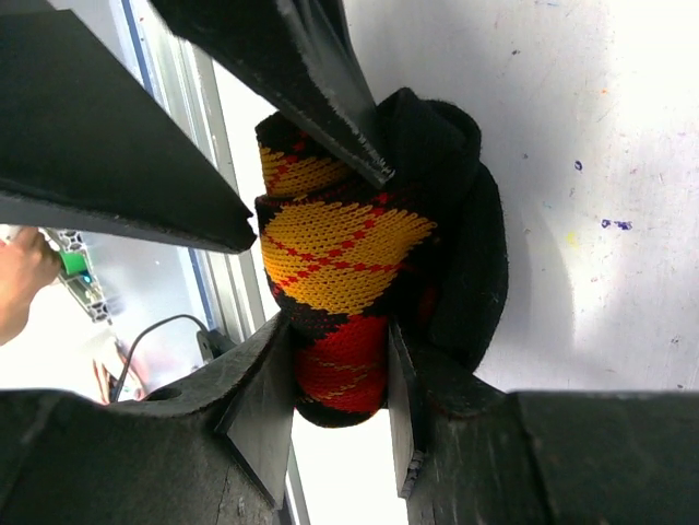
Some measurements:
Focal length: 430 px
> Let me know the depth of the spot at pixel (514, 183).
Approximately 113 mm
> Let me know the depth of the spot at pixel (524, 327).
Approximately 125 mm
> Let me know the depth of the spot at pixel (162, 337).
Approximately 460 mm
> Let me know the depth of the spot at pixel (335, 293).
Approximately 112 mm
